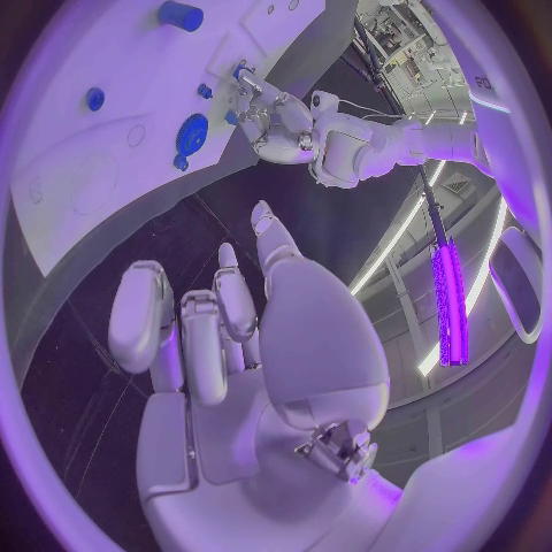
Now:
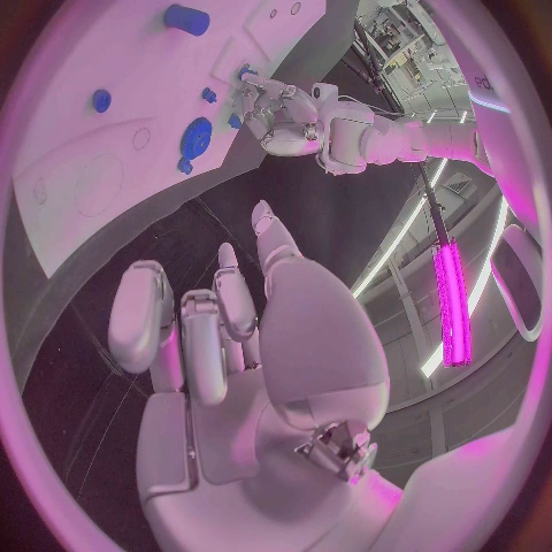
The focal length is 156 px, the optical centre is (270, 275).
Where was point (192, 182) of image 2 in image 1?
[189, 178]
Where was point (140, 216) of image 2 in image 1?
[136, 213]
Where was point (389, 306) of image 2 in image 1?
[386, 304]
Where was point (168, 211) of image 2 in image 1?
[164, 207]
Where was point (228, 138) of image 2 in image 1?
[224, 135]
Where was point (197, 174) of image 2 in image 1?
[193, 170]
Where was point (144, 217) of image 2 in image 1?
[140, 215]
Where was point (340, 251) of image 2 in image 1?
[338, 249]
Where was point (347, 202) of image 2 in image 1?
[346, 200]
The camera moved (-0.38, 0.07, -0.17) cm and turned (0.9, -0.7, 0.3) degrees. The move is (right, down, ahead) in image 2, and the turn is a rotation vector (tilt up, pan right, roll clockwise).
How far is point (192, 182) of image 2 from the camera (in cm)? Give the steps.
Match in image 1: (189, 178)
Lens distortion: too large to triangulate
Depth ≈ 30.6 cm
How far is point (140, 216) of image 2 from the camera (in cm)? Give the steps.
Match in image 1: (136, 213)
Lens distortion: too large to triangulate
Depth ≈ 20.9 cm
